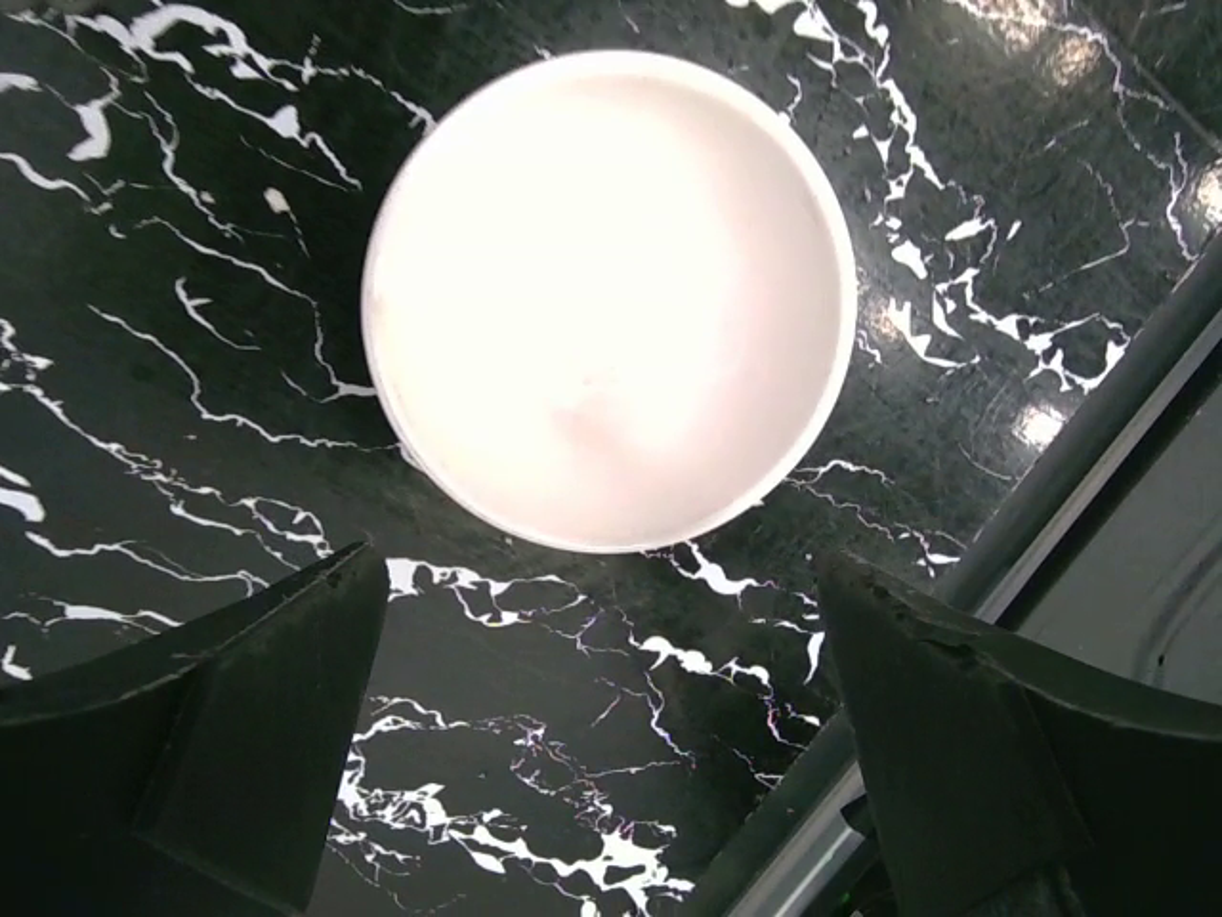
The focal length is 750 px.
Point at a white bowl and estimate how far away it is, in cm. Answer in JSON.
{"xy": [608, 295], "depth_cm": 21.9}
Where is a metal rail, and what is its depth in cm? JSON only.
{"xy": [1070, 497], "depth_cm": 27.7}
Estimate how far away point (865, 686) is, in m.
0.122
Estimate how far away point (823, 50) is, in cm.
21.4
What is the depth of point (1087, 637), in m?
0.292
